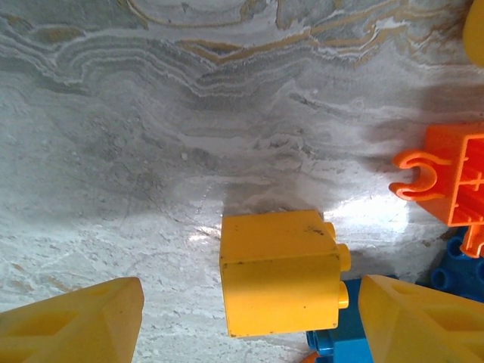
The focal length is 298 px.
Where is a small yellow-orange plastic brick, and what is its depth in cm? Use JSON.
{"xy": [278, 270], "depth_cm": 9.4}
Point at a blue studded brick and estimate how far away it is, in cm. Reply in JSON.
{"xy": [461, 272], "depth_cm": 11.9}
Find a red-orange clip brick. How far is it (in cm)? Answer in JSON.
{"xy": [446, 181], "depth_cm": 9.6}
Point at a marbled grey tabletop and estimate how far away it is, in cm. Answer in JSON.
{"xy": [151, 113], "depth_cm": 10.6}
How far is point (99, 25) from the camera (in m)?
0.096
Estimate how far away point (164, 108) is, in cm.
10.6
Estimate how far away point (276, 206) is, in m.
0.120
